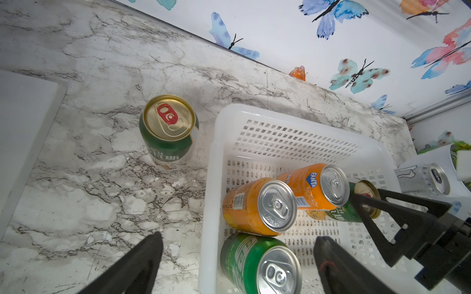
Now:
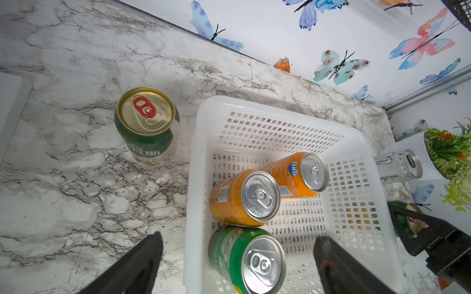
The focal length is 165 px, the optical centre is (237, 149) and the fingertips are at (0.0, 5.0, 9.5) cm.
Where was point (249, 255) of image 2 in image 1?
[264, 266]
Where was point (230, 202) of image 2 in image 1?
[245, 210]
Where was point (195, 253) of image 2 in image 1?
[210, 259]
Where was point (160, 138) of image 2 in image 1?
[180, 143]
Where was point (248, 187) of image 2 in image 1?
[264, 195]
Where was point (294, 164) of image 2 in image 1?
[313, 175]
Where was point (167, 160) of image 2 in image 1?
[184, 165]
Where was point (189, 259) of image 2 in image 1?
[205, 265]
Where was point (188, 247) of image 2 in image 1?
[204, 253]
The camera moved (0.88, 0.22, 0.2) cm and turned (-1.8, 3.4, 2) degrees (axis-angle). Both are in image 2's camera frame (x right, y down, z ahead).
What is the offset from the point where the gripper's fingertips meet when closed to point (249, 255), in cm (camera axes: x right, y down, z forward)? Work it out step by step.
Same point in image 1: (264, 266)
Lens distortion: small
With the camera's turn undone = (264, 266) rotated by (1.8, -3.4, -2) degrees = (257, 257)
Parallax in x = 257 - 249 = 8 px, too small to triangulate
Estimated depth ≈ 16.7 cm
Right of the camera ≈ 1.2 cm
Down from the camera ≈ 10.0 cm
From the fingertips = (right, down, depth) - fingertips = (1.2, 10.0, 16.7) - (0.0, 5.0, 9.5) = (1.2, 5.0, 7.2) cm
Would the fingertips close on that exact spot? no
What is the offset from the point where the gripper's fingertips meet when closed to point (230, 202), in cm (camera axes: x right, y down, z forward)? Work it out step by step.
Same point in image 1: (245, 210)
Lens distortion: small
With the camera's turn undone = (245, 210) rotated by (1.8, -3.4, -2) degrees = (237, 204)
Parallax in x = 237 - 230 = 7 px, too small to triangulate
Estimated depth ≈ 19.2 cm
Right of the camera ≈ -0.9 cm
Down from the camera ≈ 5.8 cm
From the fingertips = (right, down, depth) - fingertips = (-0.9, 5.8, 19.2) - (0.0, 5.0, 9.5) = (-0.9, 0.8, 9.7) cm
Would the fingertips close on that exact spot? no
